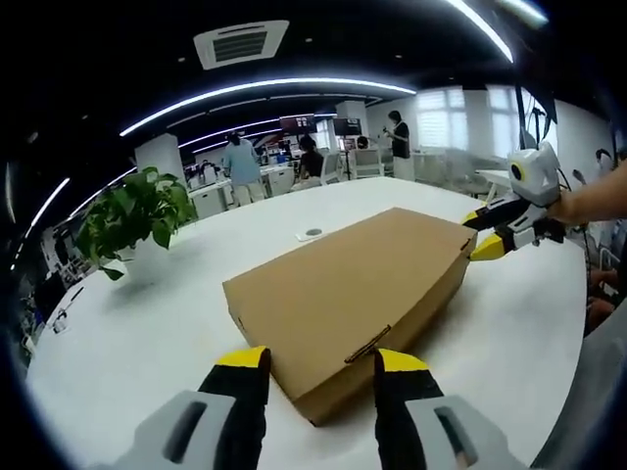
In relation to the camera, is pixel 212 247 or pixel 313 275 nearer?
pixel 313 275

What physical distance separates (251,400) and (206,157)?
6864mm

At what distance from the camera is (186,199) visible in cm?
46.2

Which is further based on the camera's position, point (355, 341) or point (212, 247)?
point (212, 247)

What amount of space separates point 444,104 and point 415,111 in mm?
859

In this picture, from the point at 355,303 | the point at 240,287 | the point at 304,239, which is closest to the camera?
the point at 355,303

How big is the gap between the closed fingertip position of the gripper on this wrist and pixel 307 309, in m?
0.029

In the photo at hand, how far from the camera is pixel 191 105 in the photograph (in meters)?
2.817

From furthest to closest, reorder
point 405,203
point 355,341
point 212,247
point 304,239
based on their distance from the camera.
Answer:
point 405,203, point 212,247, point 304,239, point 355,341

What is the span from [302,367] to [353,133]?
3.788 m

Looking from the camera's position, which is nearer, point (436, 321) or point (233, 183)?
point (436, 321)

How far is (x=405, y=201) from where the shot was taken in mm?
674

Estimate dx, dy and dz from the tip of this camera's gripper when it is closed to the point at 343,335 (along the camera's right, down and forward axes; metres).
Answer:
(0.016, 0.001, 0.002)

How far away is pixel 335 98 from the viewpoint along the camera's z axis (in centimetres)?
449.6

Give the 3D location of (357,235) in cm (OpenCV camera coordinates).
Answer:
(4.2, -2.4, 25.4)

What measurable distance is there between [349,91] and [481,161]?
359.1cm

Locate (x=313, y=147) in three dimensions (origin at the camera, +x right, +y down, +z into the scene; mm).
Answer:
(-118, -1404, 2428)

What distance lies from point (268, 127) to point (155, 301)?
20.862 feet

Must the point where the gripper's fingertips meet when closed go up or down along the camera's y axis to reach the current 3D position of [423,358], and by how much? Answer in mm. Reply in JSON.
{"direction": "down", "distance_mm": 62}

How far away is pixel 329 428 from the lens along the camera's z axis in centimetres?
13.8

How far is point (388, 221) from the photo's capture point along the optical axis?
284 mm

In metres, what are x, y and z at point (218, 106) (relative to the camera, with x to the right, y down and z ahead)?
(-2.436, -3.488, 3.430)

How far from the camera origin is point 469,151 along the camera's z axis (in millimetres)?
3091

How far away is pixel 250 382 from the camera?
7.6 centimetres

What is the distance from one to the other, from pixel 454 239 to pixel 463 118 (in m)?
4.817

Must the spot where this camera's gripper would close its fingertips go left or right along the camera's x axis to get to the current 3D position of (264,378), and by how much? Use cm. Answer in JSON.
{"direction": "left", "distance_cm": 2.8}

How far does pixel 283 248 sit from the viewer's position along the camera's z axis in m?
0.467
